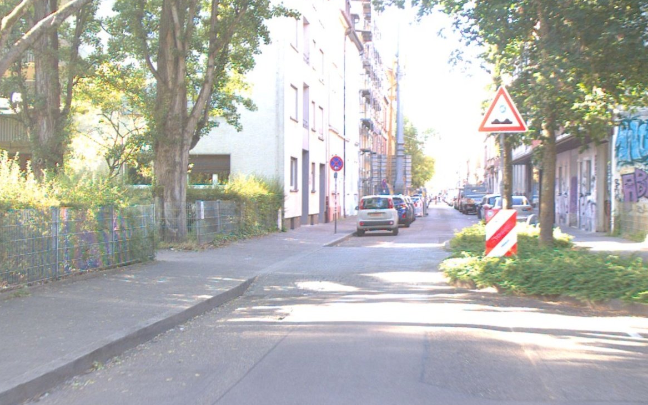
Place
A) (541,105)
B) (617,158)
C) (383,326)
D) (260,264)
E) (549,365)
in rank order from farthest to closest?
(617,158) > (260,264) > (541,105) > (383,326) > (549,365)

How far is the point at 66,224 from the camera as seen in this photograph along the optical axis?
48.9 feet

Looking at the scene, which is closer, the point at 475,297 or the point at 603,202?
the point at 475,297

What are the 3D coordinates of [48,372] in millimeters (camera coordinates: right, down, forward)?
(-2341, 1382, 7806)

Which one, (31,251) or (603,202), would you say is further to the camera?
(603,202)

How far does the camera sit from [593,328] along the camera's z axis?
34.8 feet

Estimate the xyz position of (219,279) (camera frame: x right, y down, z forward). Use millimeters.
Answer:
(-1857, 1302, 16121)

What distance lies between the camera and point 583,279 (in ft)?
42.3

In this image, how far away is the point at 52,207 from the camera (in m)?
14.0

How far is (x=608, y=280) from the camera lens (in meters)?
12.6

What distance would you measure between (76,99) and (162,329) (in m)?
19.6

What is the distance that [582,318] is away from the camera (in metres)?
11.6

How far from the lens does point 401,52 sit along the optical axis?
2629 inches

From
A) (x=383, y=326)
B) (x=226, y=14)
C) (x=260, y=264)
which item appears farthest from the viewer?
(x=226, y=14)

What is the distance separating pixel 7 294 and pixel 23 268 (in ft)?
8.68

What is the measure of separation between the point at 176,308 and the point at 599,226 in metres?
25.3

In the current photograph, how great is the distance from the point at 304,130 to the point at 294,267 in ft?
68.3

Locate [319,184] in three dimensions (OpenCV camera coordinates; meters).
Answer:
(-0.21, -0.84, 44.05)

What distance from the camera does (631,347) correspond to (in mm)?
9276

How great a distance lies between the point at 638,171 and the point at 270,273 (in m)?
18.2

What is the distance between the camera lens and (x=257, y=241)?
26.8m

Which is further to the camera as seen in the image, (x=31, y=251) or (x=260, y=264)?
(x=260, y=264)

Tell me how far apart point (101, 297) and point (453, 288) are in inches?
221
